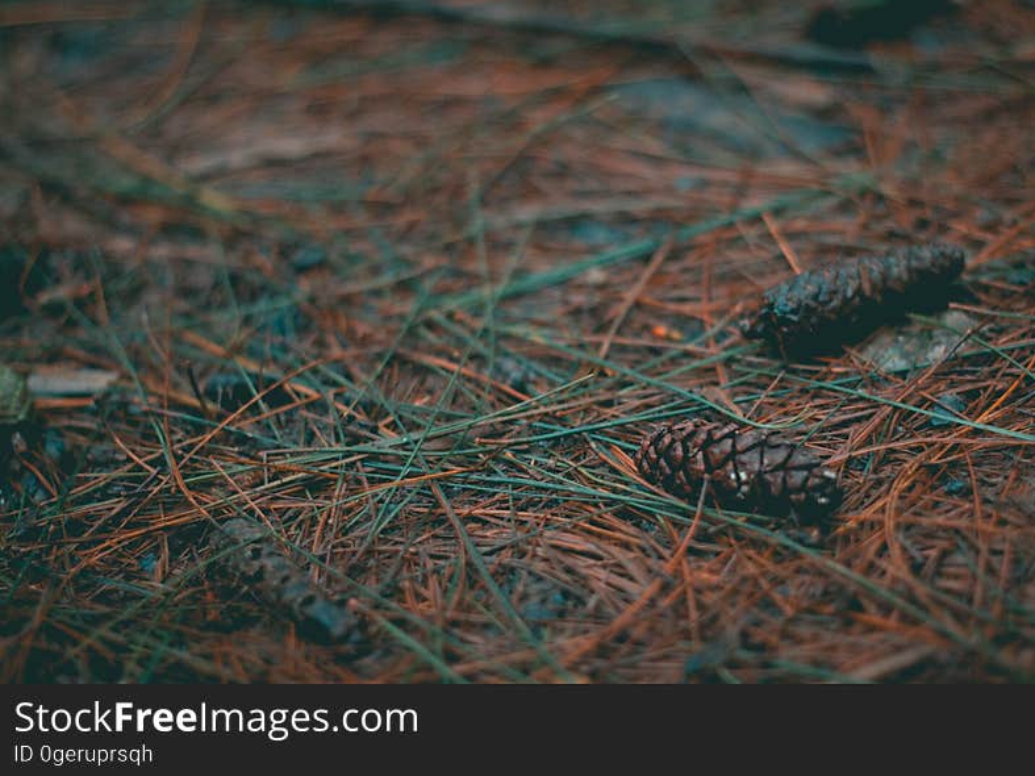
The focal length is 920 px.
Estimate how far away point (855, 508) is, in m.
0.29
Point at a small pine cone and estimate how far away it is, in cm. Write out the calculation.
Location: (851, 300)
Endpoints: (743, 334), (962, 261)
Size in the image = sqrt((962 - 743)^2 + (334 - 261)^2) = 231 px
Real size ≈ 8.2 cm
Depth = focal length * real size / size in the image = 920 * 8.2 / 231 = 32.7 cm
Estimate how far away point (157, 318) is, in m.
0.39
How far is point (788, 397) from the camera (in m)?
0.32
